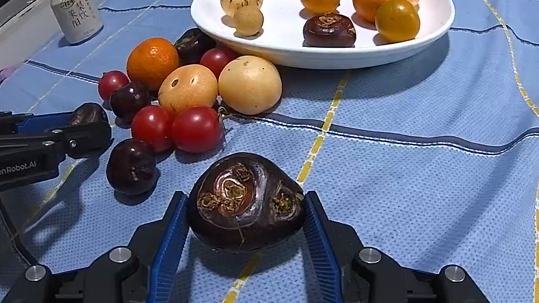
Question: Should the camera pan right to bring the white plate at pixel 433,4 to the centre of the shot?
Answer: Yes.

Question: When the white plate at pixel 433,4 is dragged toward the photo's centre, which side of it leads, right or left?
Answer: Left.

